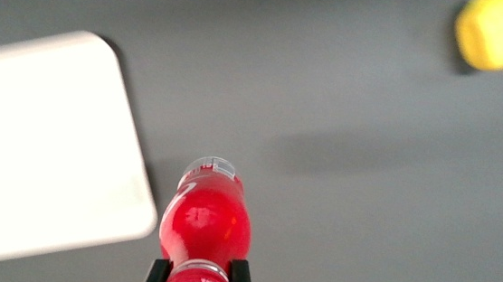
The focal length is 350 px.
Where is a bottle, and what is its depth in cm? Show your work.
Location: (204, 230)
Opposite edges: (164, 255), (246, 255)
Size in pixels = 246 − 164 = 82 px
True size ≈ 3.9 cm
Depth = focal length × true size / size in pixels = 350 × 3.9 / 82 = 16.6 cm
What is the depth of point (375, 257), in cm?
49.8
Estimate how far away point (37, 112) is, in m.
0.433
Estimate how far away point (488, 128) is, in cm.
44.8
